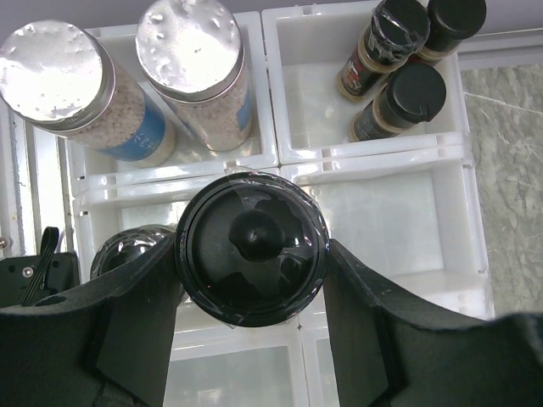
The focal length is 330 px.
What's the length of the vector from pixel [63, 270] to pixel [163, 269]? Answer in millimeters.
256 mm

Measure how much further back pixel [63, 270] is relative to pixel [277, 331]. Answer in millimeters.
67 mm

Estimate the distance between the camera and pixel [438, 29]. Answer in millimeters.
229 mm

Which would the camera see as farther away: pixel [349, 135] or pixel [106, 249]?
pixel [349, 135]

Which is farther out, pixel [163, 269] or pixel [411, 45]?
pixel [411, 45]

Estimate the true distance between pixel [349, 135] and pixel [106, 249]. Answer in millimeters.
234 mm

